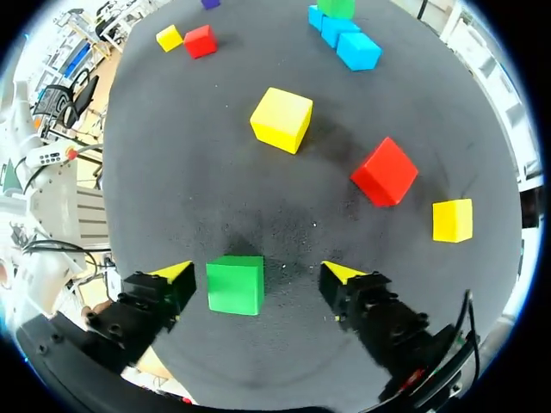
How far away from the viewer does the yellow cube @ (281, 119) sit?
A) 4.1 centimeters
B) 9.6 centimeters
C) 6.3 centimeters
B
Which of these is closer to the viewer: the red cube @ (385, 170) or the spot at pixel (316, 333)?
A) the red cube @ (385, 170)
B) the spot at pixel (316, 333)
A
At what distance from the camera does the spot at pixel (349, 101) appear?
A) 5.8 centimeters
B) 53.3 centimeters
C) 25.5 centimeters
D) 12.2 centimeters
D
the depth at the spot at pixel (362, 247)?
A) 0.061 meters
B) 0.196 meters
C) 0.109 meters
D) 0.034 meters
C
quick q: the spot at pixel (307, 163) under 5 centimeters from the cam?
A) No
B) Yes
A
